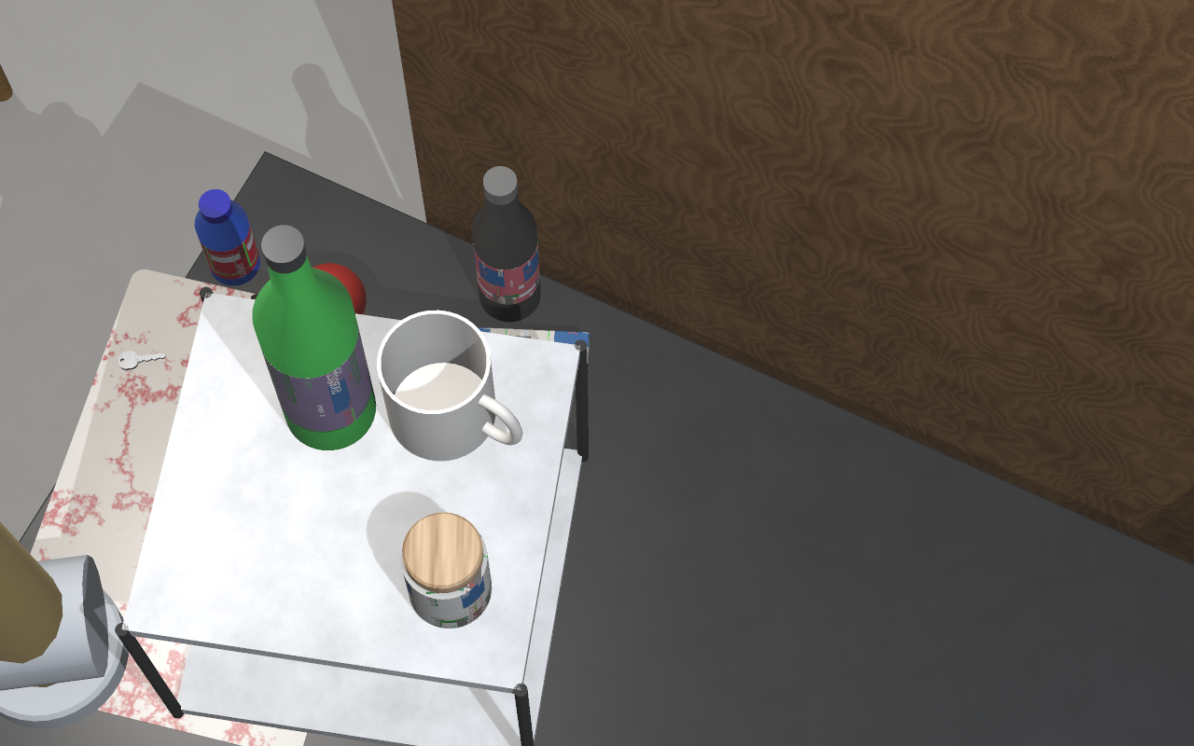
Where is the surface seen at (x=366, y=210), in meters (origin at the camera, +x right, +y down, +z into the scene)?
(-0.229, -0.161, 2.211)

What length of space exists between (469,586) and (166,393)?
0.56m

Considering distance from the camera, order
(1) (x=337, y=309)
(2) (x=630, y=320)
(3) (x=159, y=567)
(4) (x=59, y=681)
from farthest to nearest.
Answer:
(2) (x=630, y=320)
(4) (x=59, y=681)
(3) (x=159, y=567)
(1) (x=337, y=309)

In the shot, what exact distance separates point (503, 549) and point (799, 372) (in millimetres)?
1044

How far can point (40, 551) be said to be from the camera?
206.8 cm

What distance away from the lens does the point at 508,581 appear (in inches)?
70.35

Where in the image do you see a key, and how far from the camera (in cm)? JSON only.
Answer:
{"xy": [135, 359], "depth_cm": 214.1}

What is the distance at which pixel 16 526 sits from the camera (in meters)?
2.88

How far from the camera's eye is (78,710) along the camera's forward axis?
197.7 cm

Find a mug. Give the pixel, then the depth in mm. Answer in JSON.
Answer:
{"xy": [438, 379], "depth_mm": 1853}

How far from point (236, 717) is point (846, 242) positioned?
0.86m

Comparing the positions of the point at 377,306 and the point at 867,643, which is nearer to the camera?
the point at 867,643

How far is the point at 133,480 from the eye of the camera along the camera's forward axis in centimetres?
209.6

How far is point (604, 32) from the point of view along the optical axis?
89.71 inches

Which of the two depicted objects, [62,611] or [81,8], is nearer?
[62,611]

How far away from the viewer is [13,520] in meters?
2.89

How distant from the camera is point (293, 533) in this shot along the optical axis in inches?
71.00

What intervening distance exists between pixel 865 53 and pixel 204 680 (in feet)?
2.75

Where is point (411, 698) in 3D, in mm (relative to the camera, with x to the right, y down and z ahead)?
(-166, 292, 1996)
